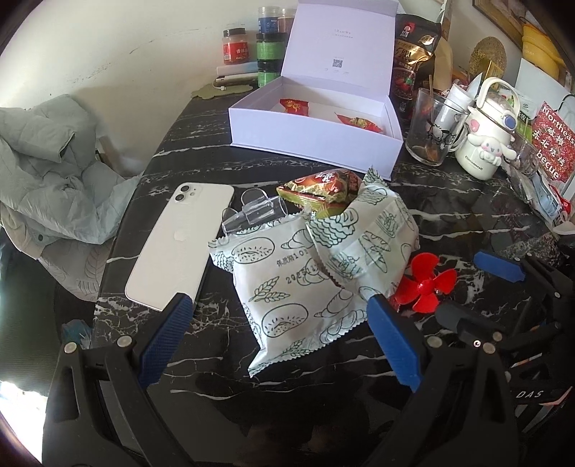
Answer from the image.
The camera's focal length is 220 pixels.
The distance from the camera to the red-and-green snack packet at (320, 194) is 17.3 cm.
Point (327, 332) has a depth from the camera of 12.2 cm.
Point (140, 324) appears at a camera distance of 14.3 cm.
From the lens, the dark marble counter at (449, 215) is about 22.1 cm away.
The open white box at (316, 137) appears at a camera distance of 24.6 cm.
